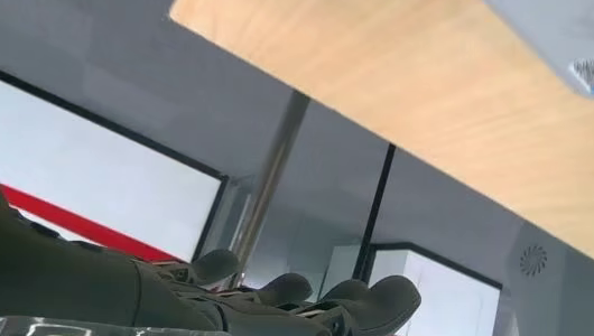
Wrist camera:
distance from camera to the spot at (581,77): 214 mm.
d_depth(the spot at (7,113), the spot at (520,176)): 2130 mm.
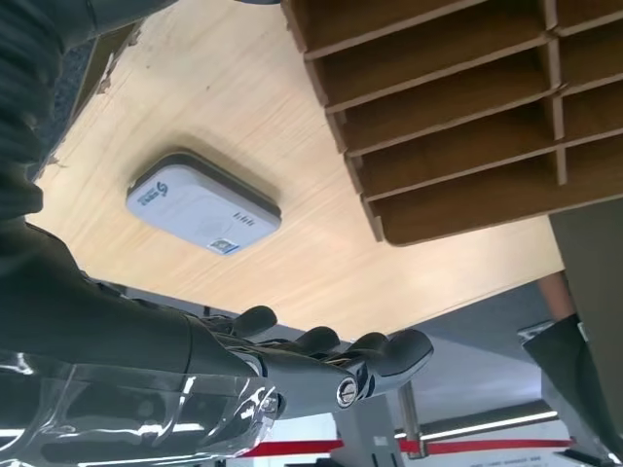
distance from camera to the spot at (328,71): 208 mm.
